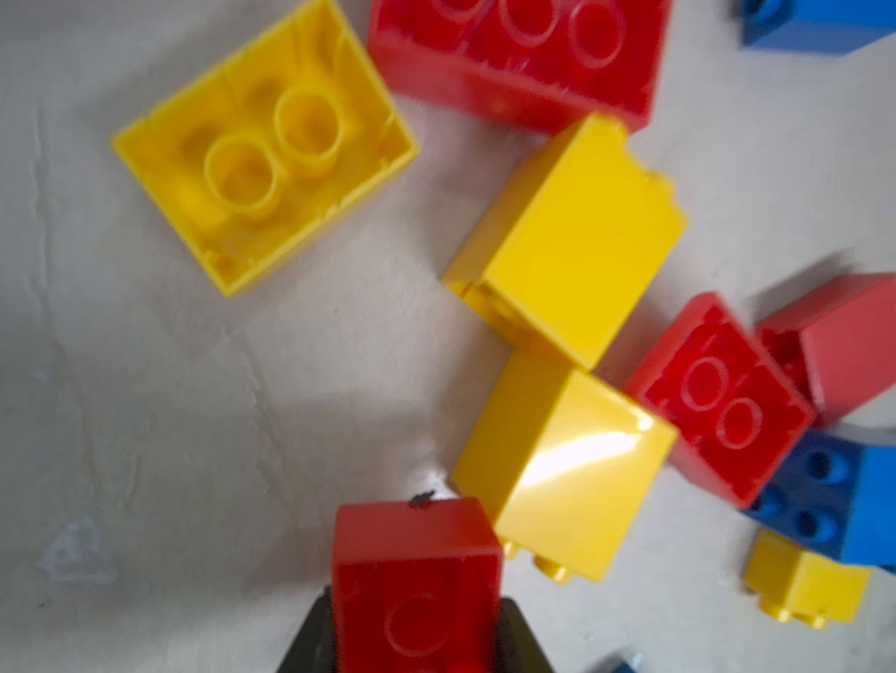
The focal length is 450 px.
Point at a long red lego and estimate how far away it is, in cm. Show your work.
Pixel: (414, 556)
Endpoints: (337, 642), (493, 642)
Size in the image = 493 − 337 = 156 px
Physical size ≈ 2.9 cm
Distance = focal length × physical size ÷ size in the image = 450 × 2.9 ÷ 156 = 8.4 cm
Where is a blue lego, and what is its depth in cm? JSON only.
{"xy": [877, 497], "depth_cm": 12.5}
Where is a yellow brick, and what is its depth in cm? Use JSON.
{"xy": [562, 458], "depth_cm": 10.2}
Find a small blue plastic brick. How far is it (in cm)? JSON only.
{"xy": [805, 14], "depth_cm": 11.8}
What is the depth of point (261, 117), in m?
0.09
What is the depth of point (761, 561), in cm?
15.3
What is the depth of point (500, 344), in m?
0.13
